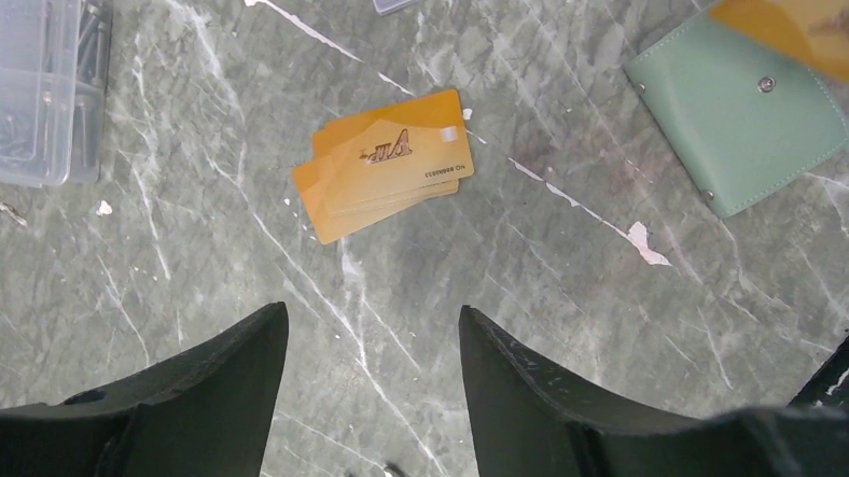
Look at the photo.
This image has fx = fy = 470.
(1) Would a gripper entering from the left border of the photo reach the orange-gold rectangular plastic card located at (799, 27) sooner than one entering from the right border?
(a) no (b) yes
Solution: (a) no
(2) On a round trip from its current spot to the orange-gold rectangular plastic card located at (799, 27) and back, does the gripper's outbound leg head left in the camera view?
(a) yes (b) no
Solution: (b) no
